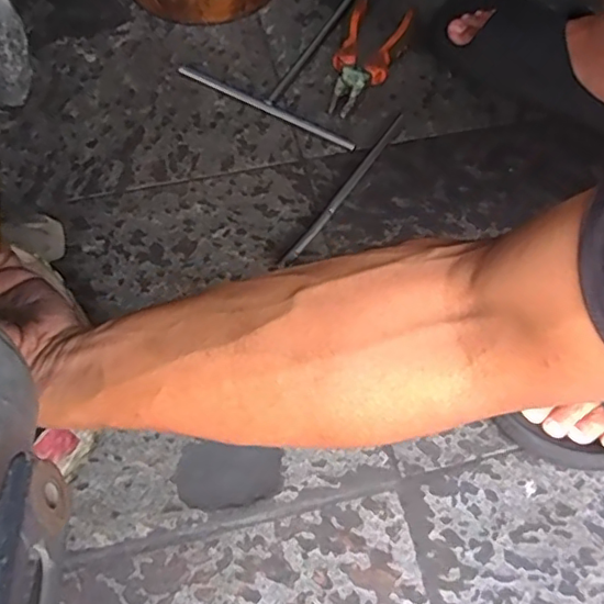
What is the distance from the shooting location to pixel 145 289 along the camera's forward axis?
511 mm

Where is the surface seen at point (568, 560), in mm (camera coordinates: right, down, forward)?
(182, 176, 432)

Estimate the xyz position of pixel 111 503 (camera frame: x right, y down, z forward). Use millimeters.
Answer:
(-132, 139, 437)

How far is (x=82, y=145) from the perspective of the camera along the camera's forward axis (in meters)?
0.574

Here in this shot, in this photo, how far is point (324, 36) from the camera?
25.12 inches

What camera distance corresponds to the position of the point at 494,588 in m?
0.423

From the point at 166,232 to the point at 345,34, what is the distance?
29.0cm

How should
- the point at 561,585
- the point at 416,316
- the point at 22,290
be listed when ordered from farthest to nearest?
the point at 561,585 > the point at 22,290 > the point at 416,316

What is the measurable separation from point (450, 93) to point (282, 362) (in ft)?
1.426

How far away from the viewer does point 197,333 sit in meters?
0.310

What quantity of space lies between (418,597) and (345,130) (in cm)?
40.2

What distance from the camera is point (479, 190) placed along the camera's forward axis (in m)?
0.561

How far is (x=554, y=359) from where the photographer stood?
221 mm

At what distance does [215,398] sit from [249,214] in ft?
0.918

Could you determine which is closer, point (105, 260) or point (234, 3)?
point (105, 260)

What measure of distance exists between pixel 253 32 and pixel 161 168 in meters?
0.196

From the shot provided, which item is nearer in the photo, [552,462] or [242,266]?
[552,462]

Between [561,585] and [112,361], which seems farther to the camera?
[561,585]

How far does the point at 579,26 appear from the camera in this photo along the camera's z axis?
21.87 inches

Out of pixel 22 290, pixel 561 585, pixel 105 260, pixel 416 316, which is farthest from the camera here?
pixel 105 260

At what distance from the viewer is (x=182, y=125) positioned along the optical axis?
589mm

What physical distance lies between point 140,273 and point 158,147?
0.445ft

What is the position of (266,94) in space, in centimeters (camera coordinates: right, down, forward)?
(-3.6, -20.6, 60.6)
